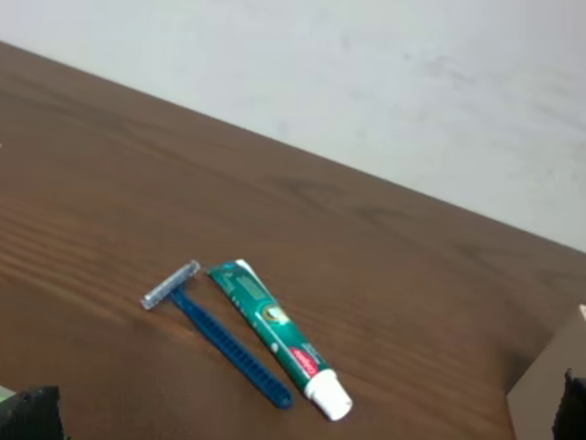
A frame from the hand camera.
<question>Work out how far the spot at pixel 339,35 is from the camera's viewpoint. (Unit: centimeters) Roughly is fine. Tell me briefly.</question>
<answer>The estimated depth of the spot at pixel 339,35 from the camera is 56cm.</answer>
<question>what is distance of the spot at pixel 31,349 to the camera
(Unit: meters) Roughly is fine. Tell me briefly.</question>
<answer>The range from the camera to the spot at pixel 31,349 is 0.28m.</answer>
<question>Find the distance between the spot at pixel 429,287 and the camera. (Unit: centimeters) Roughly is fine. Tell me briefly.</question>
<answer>The spot at pixel 429,287 has a depth from the camera of 46cm.</answer>
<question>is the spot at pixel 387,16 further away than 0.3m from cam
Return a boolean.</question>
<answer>True</answer>
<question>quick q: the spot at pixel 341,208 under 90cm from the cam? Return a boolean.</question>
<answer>True</answer>
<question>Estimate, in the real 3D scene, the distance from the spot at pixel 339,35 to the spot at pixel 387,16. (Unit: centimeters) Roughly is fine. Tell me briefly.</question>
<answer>The spot at pixel 339,35 and the spot at pixel 387,16 are 5cm apart.</answer>
